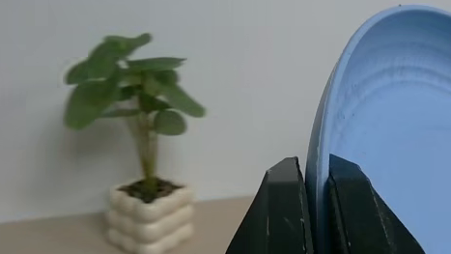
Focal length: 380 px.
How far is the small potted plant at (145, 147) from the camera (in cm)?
48.0
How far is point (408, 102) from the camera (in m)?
0.16
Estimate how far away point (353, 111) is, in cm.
13.7
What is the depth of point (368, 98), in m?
0.14
